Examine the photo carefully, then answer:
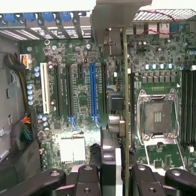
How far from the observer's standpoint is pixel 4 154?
261mm

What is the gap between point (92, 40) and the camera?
33.4 centimetres

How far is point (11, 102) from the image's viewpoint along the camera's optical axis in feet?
0.972

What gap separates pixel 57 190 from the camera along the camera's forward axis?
0.308ft

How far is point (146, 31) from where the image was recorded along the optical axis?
30.5cm

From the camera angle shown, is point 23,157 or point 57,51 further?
point 57,51

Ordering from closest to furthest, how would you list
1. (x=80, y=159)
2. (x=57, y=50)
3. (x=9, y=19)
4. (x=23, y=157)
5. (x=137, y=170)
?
1. (x=137, y=170)
2. (x=9, y=19)
3. (x=23, y=157)
4. (x=57, y=50)
5. (x=80, y=159)

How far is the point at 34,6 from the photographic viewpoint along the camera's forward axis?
0.181 metres

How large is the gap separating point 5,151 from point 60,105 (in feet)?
0.373

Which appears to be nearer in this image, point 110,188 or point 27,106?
point 110,188

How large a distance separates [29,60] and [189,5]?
240 mm

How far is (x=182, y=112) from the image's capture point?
354 mm

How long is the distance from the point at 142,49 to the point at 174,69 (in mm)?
70

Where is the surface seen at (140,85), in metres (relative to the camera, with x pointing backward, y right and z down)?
(-0.347, 0.076, -0.022)

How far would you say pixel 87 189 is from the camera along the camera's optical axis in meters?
0.086

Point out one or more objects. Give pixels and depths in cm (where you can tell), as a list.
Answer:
- gpu (126,100)
- CPU socket (157,115): 35.6 cm

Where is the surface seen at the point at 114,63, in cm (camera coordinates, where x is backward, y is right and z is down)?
(-34.1, 2.9, -6.1)

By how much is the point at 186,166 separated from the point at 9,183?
308 millimetres
